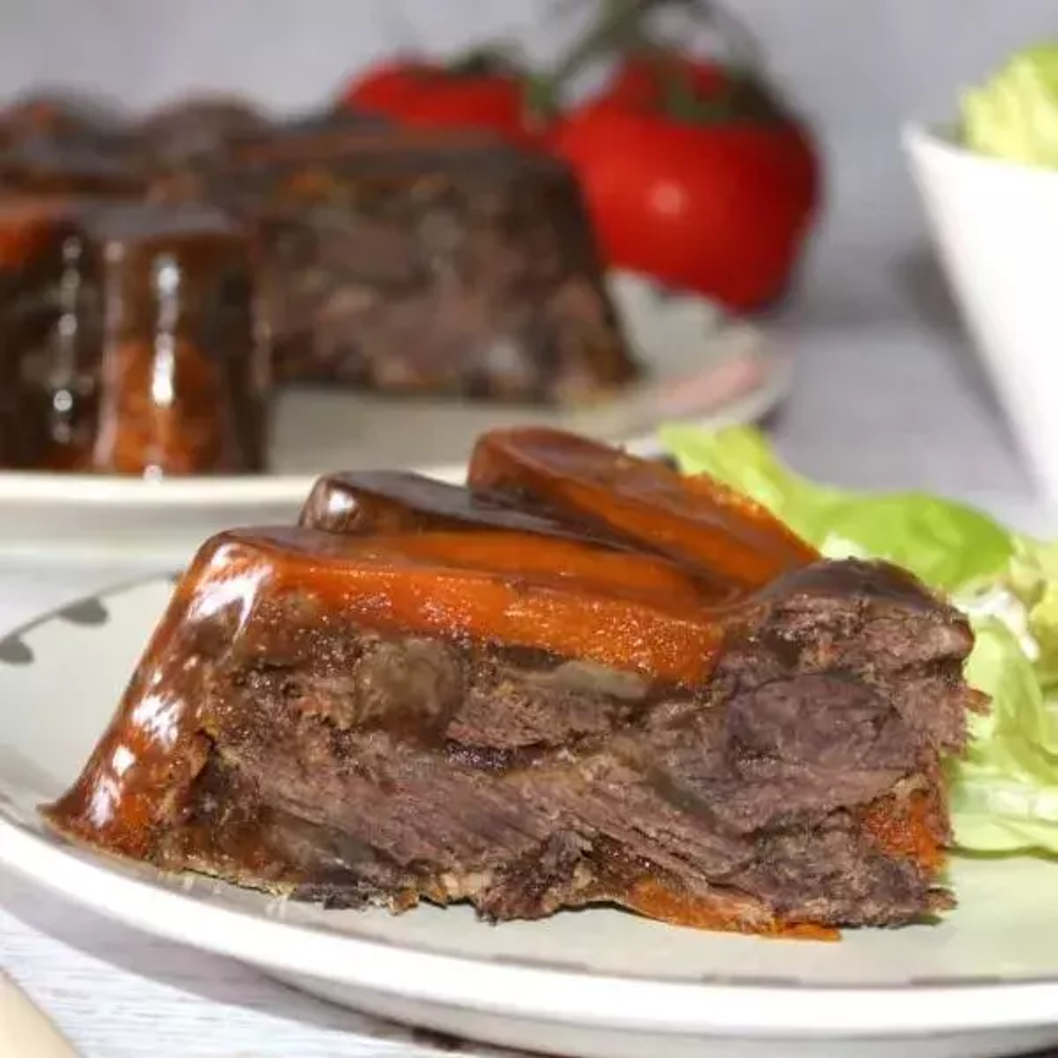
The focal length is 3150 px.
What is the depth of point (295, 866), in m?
0.41
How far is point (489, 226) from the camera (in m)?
0.64
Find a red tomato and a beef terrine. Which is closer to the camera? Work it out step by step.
Red tomato: pixel (697, 198), depth ≈ 73.9 cm
Beef terrine: pixel (540, 715), depth ≈ 40.9 cm
Compare the depths: 40.9 < 73.9
Closer: beef terrine
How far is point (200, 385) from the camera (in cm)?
56.4
